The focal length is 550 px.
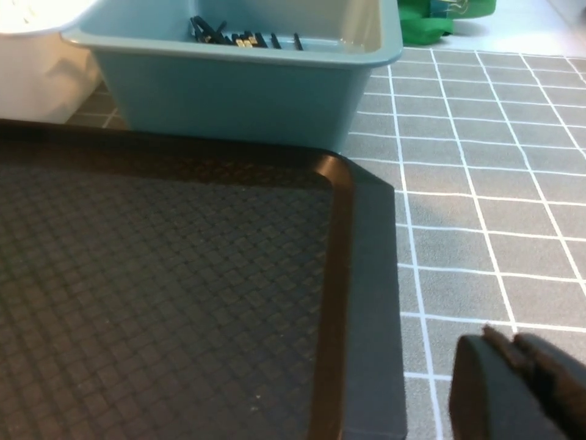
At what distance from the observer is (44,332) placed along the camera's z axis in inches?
11.34

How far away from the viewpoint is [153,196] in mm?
384

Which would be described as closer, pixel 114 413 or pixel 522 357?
pixel 522 357

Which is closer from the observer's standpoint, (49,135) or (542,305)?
(542,305)

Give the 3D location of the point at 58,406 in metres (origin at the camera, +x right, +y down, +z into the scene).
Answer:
(-0.108, 0.085, 0.255)

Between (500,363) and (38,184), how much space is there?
1.200 feet

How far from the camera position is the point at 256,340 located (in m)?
0.288

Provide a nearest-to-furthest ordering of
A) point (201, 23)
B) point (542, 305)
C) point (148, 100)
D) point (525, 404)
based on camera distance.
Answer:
point (525, 404) < point (542, 305) < point (148, 100) < point (201, 23)

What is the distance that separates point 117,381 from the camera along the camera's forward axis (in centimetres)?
26.6

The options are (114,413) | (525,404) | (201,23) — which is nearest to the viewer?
(525,404)

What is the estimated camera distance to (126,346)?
0.282 metres

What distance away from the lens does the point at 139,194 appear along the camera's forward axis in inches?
15.19

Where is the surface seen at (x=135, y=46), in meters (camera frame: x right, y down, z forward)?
(-0.100, -0.110, 0.357)

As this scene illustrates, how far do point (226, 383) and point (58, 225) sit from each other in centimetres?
16.6

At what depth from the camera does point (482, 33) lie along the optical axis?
0.696m

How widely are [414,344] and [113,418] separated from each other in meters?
0.156

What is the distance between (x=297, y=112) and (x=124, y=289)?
6.94 inches

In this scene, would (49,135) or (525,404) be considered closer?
(525,404)

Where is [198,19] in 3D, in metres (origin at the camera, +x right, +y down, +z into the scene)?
(-0.102, -0.217, 0.609)

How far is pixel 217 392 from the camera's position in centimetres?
26.3

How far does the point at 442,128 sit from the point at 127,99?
0.268 meters

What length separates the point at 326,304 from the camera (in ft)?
1.003

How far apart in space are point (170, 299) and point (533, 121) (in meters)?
0.379
